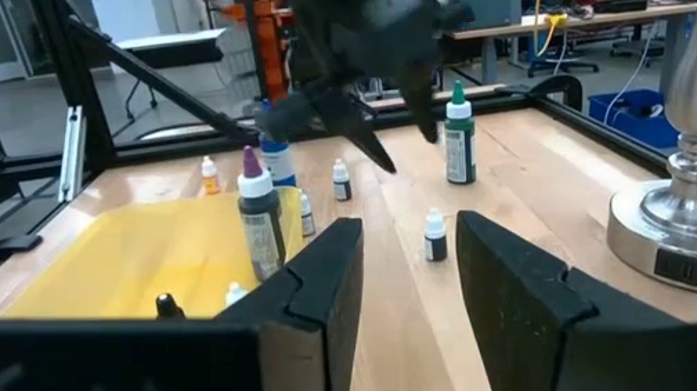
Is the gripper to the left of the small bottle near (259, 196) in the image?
no
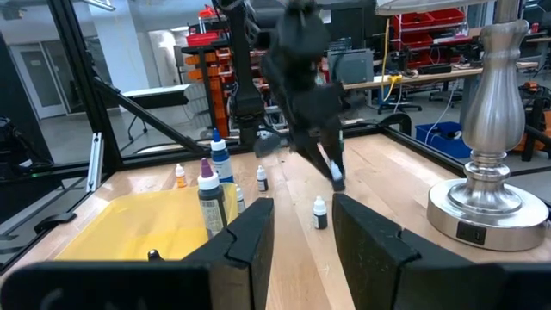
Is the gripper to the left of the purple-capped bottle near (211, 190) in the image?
no
